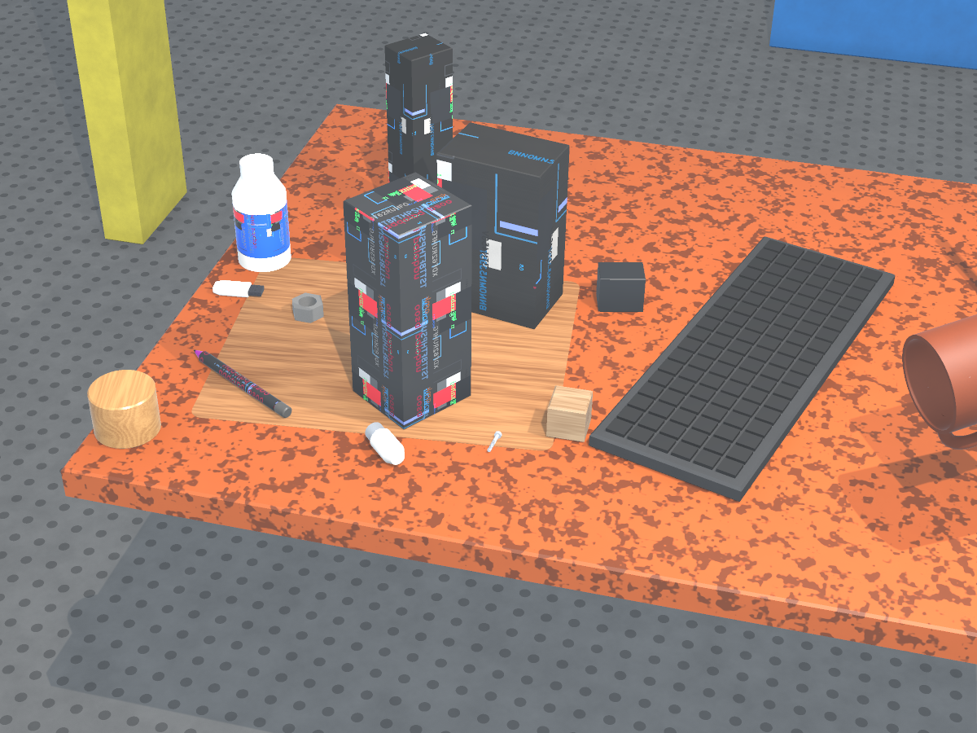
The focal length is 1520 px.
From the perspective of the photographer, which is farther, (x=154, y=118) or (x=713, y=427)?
(x=154, y=118)

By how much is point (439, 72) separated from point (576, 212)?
226 millimetres

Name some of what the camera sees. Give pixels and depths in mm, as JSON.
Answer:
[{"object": "USB stick", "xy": [237, 288], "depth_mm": 1377}]

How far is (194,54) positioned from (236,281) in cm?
220.9

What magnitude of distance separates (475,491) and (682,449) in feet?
0.543

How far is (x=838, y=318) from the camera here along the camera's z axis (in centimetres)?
133.5

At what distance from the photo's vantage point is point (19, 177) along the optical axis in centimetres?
298.6

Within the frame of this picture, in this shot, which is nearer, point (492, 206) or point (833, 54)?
point (492, 206)

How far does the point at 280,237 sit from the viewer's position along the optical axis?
1404 mm

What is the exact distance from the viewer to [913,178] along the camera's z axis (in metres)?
1.575

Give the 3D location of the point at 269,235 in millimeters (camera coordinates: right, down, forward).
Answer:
(-201, -120, 1395)

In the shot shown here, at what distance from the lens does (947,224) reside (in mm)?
1500

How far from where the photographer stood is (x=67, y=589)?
2063 millimetres

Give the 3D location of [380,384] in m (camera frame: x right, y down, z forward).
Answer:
(-0.087, 0.015, 1.226)

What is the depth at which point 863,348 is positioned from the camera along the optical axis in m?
1.327

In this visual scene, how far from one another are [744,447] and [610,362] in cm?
16.5

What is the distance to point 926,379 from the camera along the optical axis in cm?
110.3
